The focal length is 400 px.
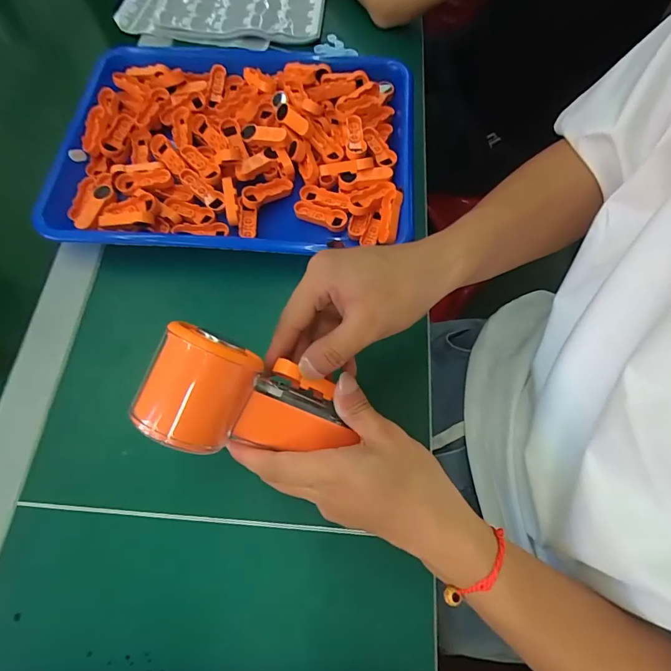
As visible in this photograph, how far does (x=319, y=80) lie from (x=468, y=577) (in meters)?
0.458

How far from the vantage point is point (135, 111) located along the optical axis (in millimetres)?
409

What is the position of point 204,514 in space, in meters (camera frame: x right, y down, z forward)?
(-0.093, 0.127, 0.285)

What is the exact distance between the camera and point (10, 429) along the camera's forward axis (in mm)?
310

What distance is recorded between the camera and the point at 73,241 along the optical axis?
1.116ft

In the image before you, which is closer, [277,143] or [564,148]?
[564,148]

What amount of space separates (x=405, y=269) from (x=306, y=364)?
83 mm

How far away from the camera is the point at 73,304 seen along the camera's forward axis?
0.342m

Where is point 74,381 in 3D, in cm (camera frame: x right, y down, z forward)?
(-21.4, 3.8, 32.9)

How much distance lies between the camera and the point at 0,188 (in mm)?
862

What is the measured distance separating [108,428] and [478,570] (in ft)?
0.922

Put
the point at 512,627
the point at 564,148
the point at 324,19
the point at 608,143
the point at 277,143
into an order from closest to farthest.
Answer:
1. the point at 512,627
2. the point at 608,143
3. the point at 564,148
4. the point at 277,143
5. the point at 324,19

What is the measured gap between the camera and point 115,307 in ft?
1.143

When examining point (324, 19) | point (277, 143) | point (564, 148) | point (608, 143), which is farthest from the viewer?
point (324, 19)

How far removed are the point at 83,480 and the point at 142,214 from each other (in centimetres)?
21.7

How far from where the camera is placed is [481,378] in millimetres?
379

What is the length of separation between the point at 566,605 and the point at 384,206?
0.314m

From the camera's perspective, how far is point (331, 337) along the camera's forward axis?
0.242 metres

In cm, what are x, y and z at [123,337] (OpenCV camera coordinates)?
(-18.4, 0.1, 34.9)

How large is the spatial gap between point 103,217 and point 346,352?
26.1cm

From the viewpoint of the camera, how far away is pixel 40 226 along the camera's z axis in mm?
338

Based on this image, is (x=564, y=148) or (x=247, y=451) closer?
(x=247, y=451)

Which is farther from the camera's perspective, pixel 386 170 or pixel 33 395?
pixel 386 170
